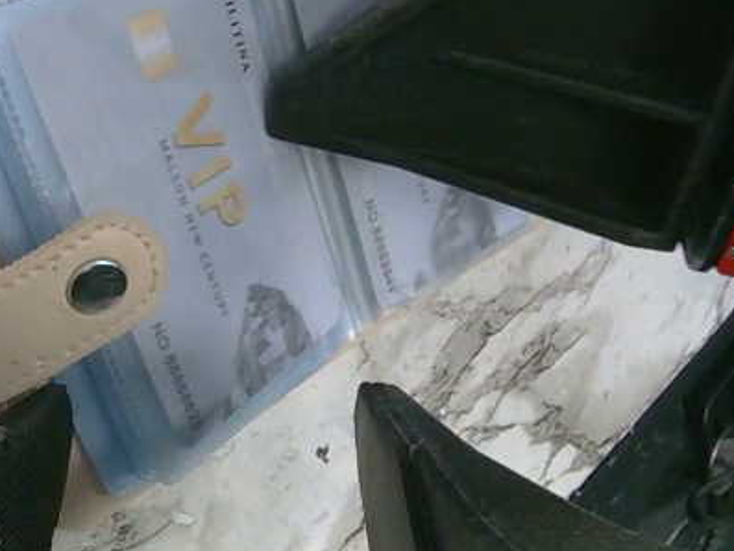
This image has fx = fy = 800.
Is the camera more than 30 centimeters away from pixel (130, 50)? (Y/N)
N

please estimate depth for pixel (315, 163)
18.0 centimeters

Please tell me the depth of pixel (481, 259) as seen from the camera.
23.3 centimeters

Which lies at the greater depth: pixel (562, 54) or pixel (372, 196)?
pixel (372, 196)

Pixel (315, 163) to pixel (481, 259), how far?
7.2 centimeters

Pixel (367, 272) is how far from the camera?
19.8 centimeters

